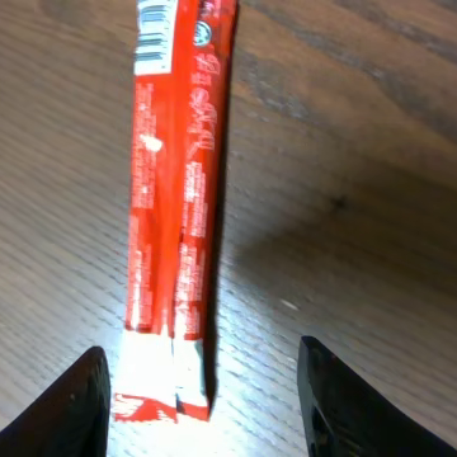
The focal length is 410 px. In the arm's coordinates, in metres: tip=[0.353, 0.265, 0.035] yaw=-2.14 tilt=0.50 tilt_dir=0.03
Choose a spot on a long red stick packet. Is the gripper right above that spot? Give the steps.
Long red stick packet: at (184, 26)
Spot straight below the gripper: (233, 328)
Gap right in the picture ≈ -0.013 m
Gap up in the picture ≈ 0.096 m
Picture right, in the arm's axes = (cos(yaw), sin(yaw)) = (cos(-2.14), sin(-2.14)) = (-0.539, -0.842)
Picture up, in the arm's axes = (-sin(yaw), cos(yaw)) = (0.842, -0.539)
Move = gap right × picture right + gap up × picture up = -0.013 × (-0.539, -0.842) + 0.096 × (0.842, -0.539) = (0.088, -0.041) m
Target = tip + move = (0.353, 0.265) + (0.088, -0.041) = (0.441, 0.224) m
Length of the move = √(0.088² + (-0.041)²) = 0.097 m
Lined up (within 0.02 m)? 0.097 ≥ 0.02, so no
